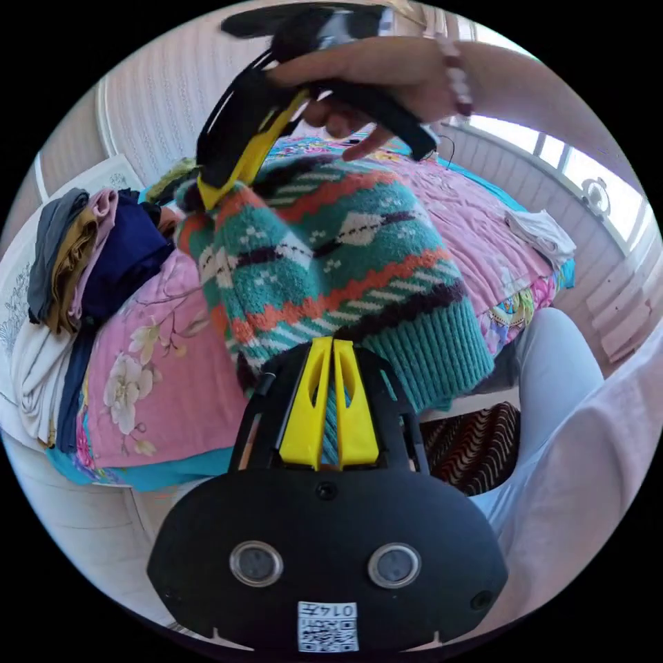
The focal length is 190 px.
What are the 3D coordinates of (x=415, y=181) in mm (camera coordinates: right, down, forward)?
(283, -548, 515)

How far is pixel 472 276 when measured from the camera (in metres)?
0.294

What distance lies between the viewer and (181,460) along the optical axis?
0.175 metres

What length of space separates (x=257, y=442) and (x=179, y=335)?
0.254 metres

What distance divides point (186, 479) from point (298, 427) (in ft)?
0.925

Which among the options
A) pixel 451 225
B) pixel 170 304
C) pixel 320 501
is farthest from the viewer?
pixel 451 225

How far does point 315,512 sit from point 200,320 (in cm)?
27.9

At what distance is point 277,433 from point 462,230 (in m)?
0.545

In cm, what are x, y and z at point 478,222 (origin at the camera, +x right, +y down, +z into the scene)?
(41.0, -33.3, 40.5)

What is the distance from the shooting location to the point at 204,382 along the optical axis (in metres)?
0.203

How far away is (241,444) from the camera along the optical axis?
0.207 feet

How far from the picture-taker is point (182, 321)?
23.3 centimetres

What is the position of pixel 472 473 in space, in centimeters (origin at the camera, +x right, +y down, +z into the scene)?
(22.6, 22.2, 22.5)

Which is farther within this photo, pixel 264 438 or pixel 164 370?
pixel 164 370

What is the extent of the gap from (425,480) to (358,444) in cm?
2.7

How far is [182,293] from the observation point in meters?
0.254

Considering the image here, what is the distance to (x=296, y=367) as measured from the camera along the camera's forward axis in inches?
3.79

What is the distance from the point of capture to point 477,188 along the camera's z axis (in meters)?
0.610

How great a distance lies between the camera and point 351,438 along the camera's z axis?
6.6cm

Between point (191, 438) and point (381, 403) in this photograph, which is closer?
point (381, 403)

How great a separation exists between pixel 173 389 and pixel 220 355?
8.3 centimetres

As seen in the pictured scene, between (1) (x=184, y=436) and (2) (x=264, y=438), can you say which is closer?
(2) (x=264, y=438)

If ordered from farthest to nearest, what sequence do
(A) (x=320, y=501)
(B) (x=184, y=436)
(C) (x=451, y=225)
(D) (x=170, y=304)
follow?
1. (C) (x=451, y=225)
2. (D) (x=170, y=304)
3. (B) (x=184, y=436)
4. (A) (x=320, y=501)
